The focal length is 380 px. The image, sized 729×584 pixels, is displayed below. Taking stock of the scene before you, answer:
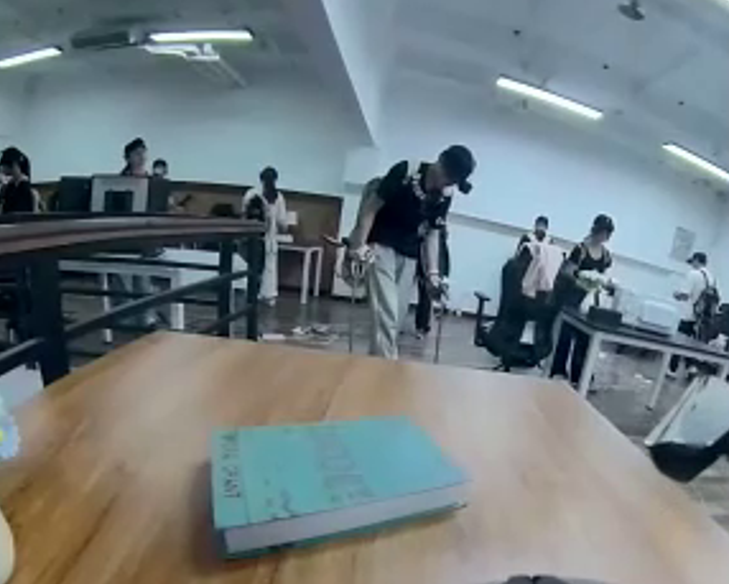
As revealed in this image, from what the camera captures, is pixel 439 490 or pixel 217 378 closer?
pixel 439 490

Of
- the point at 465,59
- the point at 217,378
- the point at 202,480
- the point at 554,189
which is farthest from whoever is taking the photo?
the point at 554,189

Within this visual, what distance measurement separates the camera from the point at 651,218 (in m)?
4.681

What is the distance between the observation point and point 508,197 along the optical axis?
5.056 metres

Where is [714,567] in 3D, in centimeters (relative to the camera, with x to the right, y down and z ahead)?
(35.4, 29.1, 22.0)

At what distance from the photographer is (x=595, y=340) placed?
1937 mm

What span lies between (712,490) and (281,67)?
6.517m

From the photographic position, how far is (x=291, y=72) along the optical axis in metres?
5.349

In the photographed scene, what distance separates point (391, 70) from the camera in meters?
4.785

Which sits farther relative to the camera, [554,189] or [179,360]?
[554,189]

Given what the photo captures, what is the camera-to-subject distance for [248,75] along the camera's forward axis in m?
5.431

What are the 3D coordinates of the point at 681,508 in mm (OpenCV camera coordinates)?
(402, 281, 329)

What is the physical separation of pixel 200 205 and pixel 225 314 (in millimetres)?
4082

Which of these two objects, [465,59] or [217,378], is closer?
[217,378]

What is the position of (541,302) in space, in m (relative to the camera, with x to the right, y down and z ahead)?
(1.090, 0.033, 2.260)

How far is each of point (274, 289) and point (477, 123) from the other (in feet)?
11.065

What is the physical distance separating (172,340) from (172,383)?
0.821 ft

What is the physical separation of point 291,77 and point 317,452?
589.7 centimetres

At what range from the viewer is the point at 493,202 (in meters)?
5.101

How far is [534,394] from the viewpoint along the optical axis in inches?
29.41

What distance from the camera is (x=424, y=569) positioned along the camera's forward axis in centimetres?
27.7

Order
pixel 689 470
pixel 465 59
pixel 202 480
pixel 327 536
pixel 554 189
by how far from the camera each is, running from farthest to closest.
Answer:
pixel 554 189 > pixel 465 59 > pixel 202 480 > pixel 327 536 > pixel 689 470

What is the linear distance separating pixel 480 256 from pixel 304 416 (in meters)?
4.931
